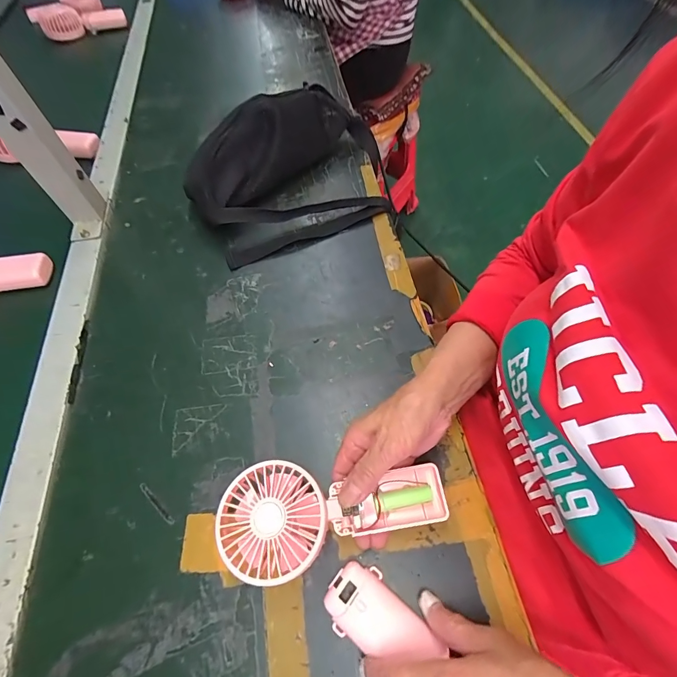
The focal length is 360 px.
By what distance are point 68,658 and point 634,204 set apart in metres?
0.50

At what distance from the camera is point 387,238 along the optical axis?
0.48 metres

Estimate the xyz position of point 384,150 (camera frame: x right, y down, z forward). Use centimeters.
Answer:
(13.7, -56.7, 108.7)

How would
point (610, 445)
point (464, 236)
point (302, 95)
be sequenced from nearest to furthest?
point (610, 445) < point (302, 95) < point (464, 236)

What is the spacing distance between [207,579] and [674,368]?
35.9 centimetres

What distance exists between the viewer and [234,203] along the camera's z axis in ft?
1.58

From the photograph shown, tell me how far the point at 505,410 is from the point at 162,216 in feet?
1.69

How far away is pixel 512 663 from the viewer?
0.22 meters

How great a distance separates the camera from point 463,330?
33.7 cm

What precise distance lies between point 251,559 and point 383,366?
0.21 metres

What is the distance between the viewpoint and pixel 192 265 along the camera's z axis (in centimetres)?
47.6

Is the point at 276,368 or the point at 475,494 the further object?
the point at 276,368

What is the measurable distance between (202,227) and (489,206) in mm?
1315

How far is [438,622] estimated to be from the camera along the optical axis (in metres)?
0.26

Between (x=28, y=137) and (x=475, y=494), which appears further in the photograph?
(x=28, y=137)

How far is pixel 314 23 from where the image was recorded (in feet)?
2.66

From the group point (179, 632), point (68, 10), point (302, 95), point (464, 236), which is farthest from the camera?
point (464, 236)

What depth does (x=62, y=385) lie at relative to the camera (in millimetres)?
389

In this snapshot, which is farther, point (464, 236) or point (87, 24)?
point (464, 236)

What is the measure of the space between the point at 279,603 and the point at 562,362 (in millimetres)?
284

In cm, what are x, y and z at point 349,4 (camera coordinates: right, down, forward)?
(2.3, -70.9, 76.7)

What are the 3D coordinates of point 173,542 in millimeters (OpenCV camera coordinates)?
(-147, 181, 320)

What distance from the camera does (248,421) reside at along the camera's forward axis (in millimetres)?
372
